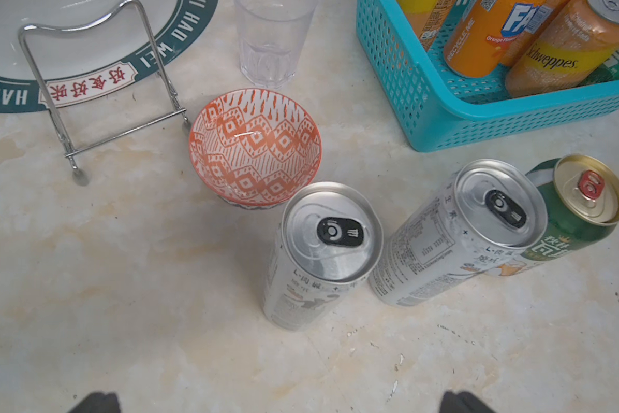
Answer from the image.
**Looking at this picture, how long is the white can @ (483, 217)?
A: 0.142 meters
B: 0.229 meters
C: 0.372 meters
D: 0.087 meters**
A

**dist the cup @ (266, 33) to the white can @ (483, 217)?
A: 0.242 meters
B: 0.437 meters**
A

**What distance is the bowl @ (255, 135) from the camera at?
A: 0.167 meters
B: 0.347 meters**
B

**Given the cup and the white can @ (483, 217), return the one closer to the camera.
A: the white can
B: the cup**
A

